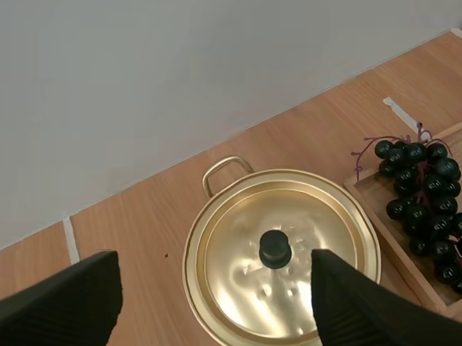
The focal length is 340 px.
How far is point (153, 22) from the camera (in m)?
0.295
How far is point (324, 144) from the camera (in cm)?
42.8
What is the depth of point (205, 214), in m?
0.320
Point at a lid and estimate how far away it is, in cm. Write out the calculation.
Location: (279, 264)
Edge pixels: (217, 339), (337, 185)
Size in pixels = √((337 - 217)² + (339 - 185)²) = 195 px
Actual size ≈ 16.8 cm
Depth = focal length × actual size / size in pixels = 340 × 16.8 / 195 = 29.3 cm
